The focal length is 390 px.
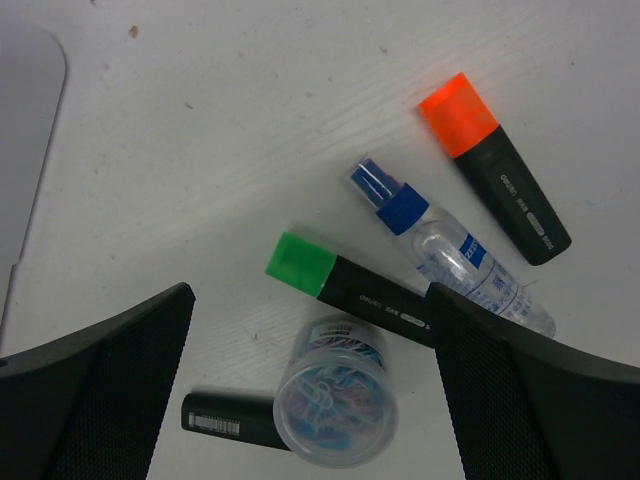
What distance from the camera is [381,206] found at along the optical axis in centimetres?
19.0

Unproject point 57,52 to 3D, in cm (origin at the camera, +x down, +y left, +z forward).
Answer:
(-10.1, 14.2, 20.4)

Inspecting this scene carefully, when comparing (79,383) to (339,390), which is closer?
(79,383)

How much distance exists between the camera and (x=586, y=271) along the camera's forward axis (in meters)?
0.210

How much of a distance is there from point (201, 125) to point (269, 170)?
44 mm

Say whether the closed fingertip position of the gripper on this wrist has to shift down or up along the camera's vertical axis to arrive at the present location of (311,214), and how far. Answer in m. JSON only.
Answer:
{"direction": "up", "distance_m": 0.040}

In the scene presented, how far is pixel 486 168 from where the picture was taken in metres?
0.189

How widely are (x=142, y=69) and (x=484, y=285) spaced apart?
20.9 centimetres

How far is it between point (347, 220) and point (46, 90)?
6.86 inches

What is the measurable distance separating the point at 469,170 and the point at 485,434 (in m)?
0.131

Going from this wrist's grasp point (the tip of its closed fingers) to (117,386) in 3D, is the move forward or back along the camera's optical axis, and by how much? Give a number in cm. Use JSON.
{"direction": "back", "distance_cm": 5.1}

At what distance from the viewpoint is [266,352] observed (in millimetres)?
236

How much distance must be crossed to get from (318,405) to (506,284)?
0.356 feet

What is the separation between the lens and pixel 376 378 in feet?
0.596

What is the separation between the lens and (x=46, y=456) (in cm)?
7.3

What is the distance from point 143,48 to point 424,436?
0.275 metres

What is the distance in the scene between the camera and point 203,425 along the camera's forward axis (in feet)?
0.771

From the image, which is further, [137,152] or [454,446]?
[454,446]

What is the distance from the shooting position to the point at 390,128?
203mm

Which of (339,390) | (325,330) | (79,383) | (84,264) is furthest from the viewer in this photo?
(84,264)

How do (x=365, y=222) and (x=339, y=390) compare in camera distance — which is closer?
(x=339, y=390)

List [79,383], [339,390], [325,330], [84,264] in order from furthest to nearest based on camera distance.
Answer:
[84,264] → [325,330] → [339,390] → [79,383]

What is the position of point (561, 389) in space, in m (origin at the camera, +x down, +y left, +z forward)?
(0.025, -0.040, 0.066)

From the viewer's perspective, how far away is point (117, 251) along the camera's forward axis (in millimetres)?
230

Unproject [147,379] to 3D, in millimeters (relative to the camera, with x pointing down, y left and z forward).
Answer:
(40, 52, 113)

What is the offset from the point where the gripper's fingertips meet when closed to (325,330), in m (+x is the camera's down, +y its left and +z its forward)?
(0.023, -0.008, 0.064)

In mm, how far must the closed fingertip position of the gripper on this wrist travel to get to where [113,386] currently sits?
70
